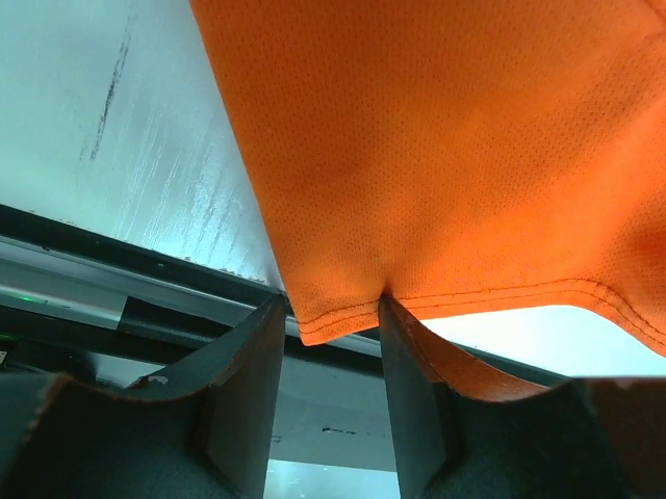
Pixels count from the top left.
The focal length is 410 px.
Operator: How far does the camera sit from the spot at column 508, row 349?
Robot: Depth: 189 mm.
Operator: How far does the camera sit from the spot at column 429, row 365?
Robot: Depth: 83 mm.
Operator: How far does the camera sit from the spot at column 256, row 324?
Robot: Depth: 110 mm.
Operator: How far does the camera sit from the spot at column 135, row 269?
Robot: Depth: 140 mm.
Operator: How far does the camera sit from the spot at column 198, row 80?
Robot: Depth: 87 mm.
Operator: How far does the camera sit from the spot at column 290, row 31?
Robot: Depth: 75 mm.
